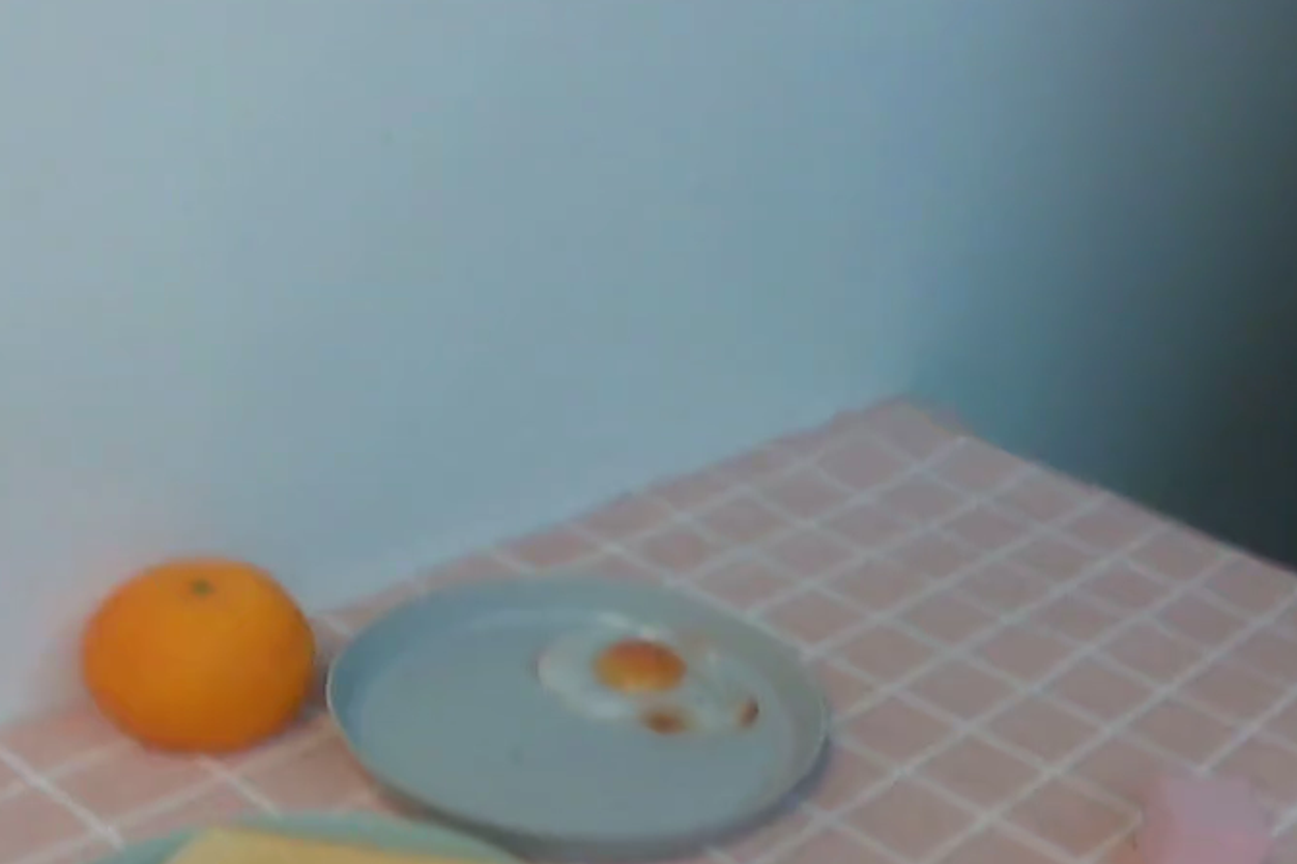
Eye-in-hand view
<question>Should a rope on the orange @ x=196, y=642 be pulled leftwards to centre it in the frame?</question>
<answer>No.</answer>
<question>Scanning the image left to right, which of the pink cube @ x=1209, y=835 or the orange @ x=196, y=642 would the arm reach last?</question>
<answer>The pink cube.</answer>
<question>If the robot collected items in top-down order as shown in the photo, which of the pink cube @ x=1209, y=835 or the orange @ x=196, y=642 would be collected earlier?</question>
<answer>The orange.</answer>
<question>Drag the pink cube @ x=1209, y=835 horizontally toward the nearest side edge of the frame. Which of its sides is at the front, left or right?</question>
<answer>Right.</answer>
